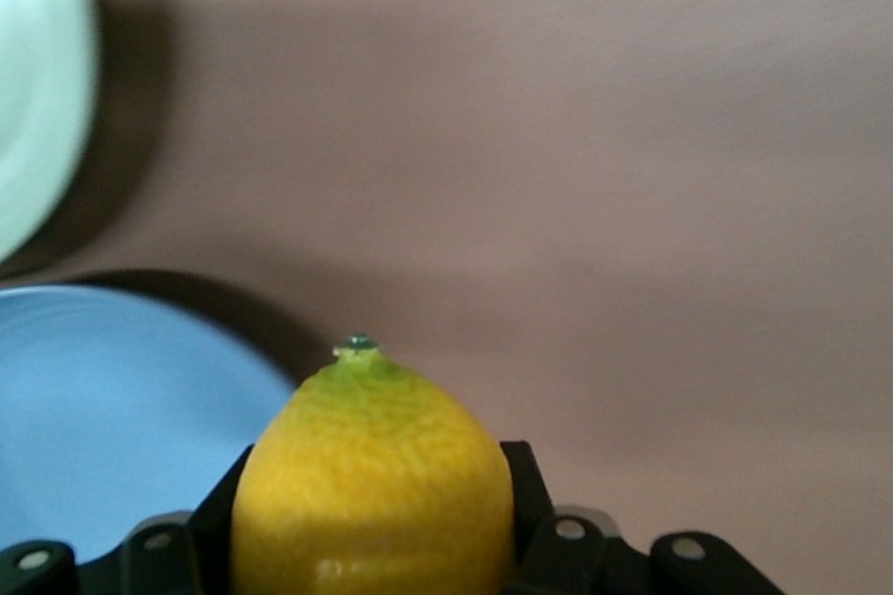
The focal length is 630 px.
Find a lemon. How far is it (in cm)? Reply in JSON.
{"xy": [372, 502], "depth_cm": 10.8}
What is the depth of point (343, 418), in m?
0.122
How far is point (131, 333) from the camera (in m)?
0.233
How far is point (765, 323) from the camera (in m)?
0.238
